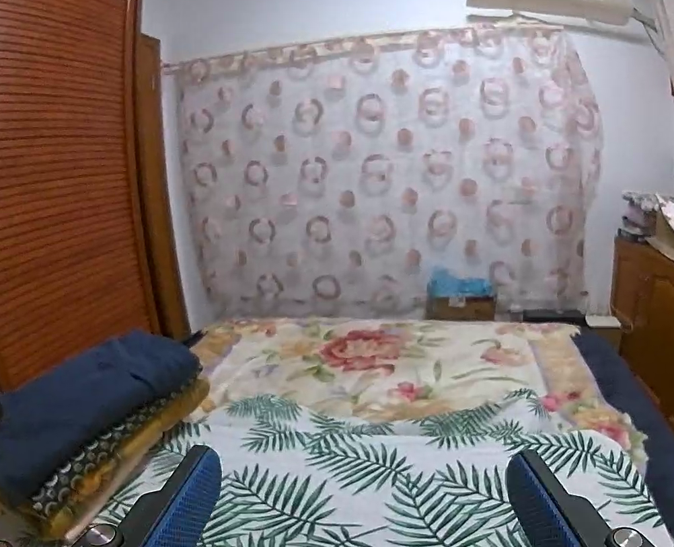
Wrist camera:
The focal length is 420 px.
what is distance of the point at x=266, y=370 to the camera 1.24 m
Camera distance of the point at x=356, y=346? 1.35 m
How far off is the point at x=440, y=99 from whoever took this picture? 1.93 m
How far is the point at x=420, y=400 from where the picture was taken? 0.99 m
